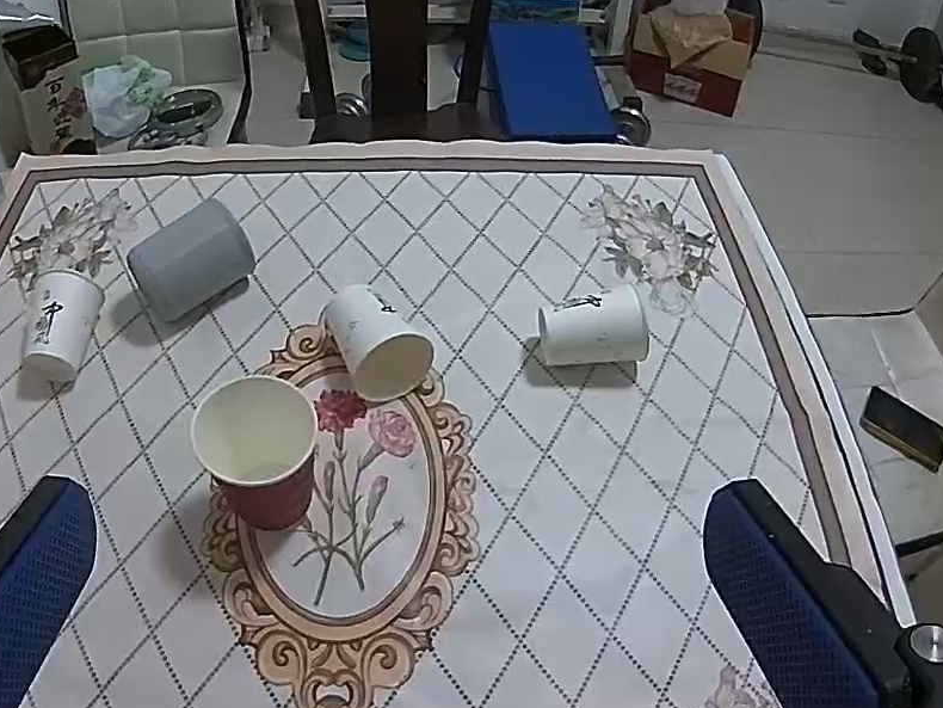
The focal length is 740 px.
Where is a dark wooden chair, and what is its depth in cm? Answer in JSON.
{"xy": [393, 1], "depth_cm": 136.0}
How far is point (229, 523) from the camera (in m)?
0.557
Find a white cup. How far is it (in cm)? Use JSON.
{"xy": [377, 342], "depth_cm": 60.0}
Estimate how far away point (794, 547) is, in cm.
9.2
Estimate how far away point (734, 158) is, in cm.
208.9
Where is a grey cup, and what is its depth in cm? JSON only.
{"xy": [190, 258], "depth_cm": 66.8}
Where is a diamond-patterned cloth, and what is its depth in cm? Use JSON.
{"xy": [584, 539], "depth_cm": 54.5}
